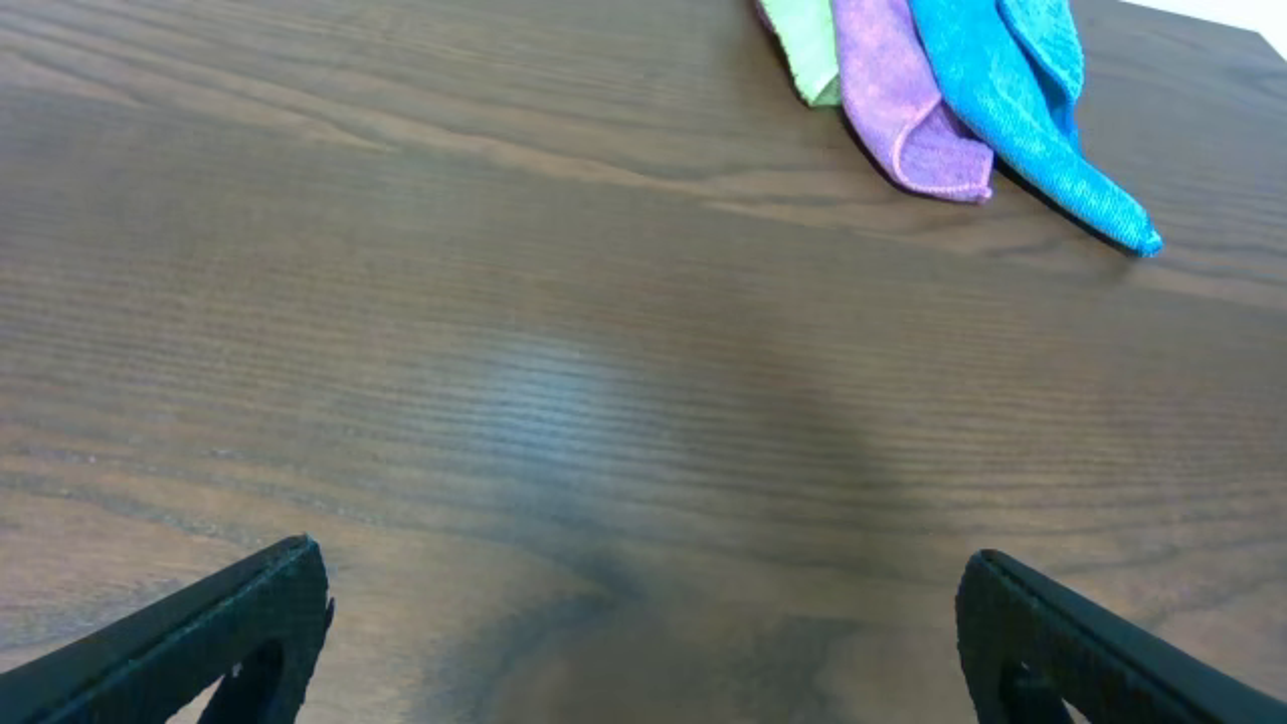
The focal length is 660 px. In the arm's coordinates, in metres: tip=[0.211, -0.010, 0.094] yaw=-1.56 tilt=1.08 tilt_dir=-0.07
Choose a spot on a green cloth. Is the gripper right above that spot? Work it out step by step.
Green cloth: pixel (801, 49)
Spot straight below the gripper: (580, 712)
Error right in the image ≈ 0.096 m
Error up in the image ≈ 0.316 m
Image right, in the arm's axes = (cos(yaw), sin(yaw)) = (cos(-1.56), sin(-1.56)) = (0.011, -1.000)
Image up, in the arm's axes = (-sin(yaw), cos(yaw)) = (1.000, 0.011)
Move = error right · image right + error up · image up = 0.096 · (0.011, -1.000) + 0.316 · (1.000, 0.011) = (0.317, -0.093) m
Target = tip + move = (0.211, -0.010) + (0.317, -0.093) = (0.528, -0.103) m
Length of the move = √(0.317² + (-0.093)²) = 0.330 m
Lined up (within 0.02 m)? 0.330 ≥ 0.02, so no
